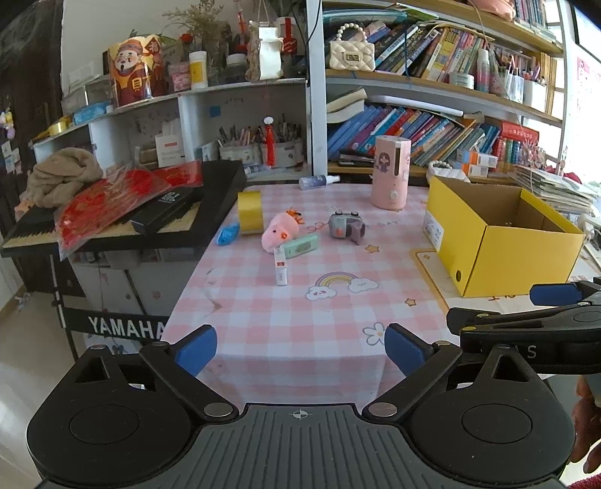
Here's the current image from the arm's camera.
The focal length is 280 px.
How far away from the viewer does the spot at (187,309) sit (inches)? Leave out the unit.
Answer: 14.3
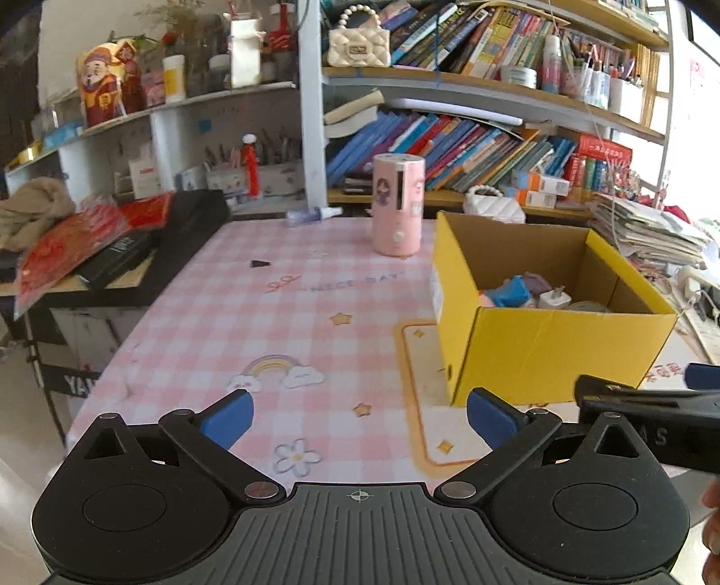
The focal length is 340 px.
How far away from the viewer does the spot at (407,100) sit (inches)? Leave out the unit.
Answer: 23.8
